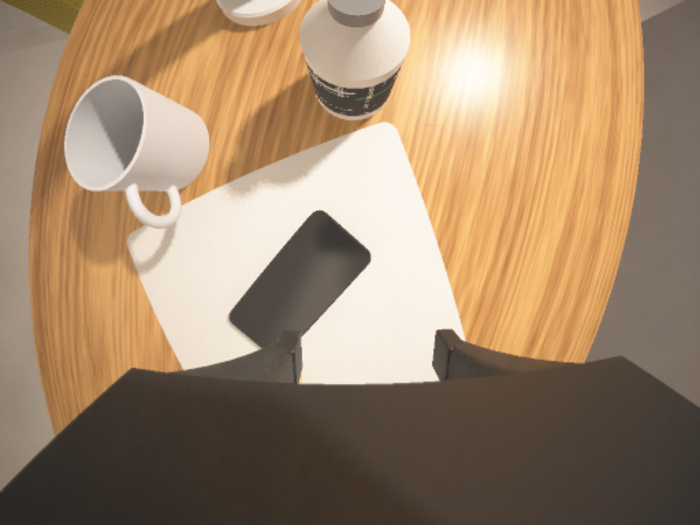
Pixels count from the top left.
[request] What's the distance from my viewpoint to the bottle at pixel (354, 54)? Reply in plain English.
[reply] The bottle at pixel (354, 54) has a depth from the camera of 16.1 cm.
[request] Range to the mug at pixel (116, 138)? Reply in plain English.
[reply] In this image, the depth of the mug at pixel (116, 138) is roughly 23.7 cm.
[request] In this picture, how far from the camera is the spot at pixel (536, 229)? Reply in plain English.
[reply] The distance between the lens and the spot at pixel (536, 229) is 29.8 cm.
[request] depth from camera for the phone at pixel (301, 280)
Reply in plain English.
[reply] Seen from the camera, the phone at pixel (301, 280) lies at a depth of 29.7 cm.
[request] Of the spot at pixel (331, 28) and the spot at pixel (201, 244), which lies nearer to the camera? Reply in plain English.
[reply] Of the spot at pixel (331, 28) and the spot at pixel (201, 244), the camera is closer to the spot at pixel (331, 28).
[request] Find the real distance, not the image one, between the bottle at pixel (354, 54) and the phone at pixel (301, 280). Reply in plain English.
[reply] The Euclidean distance from the bottle at pixel (354, 54) to the phone at pixel (301, 280) measures 19.6 cm.
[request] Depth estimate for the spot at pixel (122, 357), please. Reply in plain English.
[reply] The depth of the spot at pixel (122, 357) is 32.3 cm.
